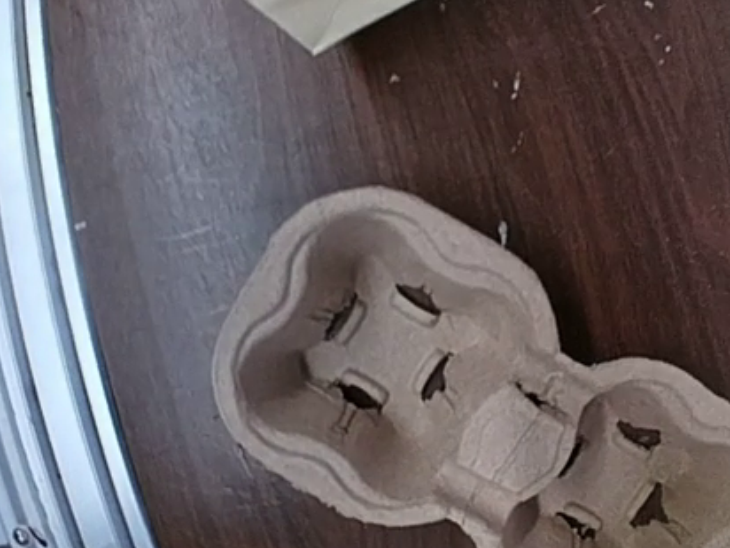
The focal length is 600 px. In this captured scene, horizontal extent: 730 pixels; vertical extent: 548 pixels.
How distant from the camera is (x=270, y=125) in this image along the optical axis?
0.798 feet

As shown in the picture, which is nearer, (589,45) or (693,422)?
(693,422)

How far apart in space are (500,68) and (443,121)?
33mm

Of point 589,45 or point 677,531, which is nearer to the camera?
point 677,531

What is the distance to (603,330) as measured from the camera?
0.23 metres

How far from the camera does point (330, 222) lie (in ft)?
0.65

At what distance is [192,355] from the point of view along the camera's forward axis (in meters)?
0.25

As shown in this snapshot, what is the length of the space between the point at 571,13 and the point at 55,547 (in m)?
0.35

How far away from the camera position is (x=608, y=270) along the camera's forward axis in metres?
0.23

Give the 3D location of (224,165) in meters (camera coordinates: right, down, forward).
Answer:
(-0.059, -0.046, 0.245)

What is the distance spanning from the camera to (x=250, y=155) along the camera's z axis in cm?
24.4

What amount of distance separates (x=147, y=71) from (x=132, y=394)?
144 mm

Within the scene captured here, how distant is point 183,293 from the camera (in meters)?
0.25

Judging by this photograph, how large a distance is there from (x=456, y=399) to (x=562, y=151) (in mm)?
108

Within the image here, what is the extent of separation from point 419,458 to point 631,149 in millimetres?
152

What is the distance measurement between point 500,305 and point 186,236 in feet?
0.43

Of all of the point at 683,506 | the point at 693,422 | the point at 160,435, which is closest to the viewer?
the point at 693,422

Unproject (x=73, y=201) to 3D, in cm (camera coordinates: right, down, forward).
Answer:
(-13.3, -3.4, 25.2)

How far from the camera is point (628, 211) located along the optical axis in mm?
230

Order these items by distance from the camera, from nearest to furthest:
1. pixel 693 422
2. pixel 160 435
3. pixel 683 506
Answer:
1. pixel 693 422
2. pixel 683 506
3. pixel 160 435

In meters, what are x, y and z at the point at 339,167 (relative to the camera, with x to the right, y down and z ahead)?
(-0.010, -0.043, 0.241)

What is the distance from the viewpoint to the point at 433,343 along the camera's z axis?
0.24m

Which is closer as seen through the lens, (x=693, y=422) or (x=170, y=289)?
(x=693, y=422)
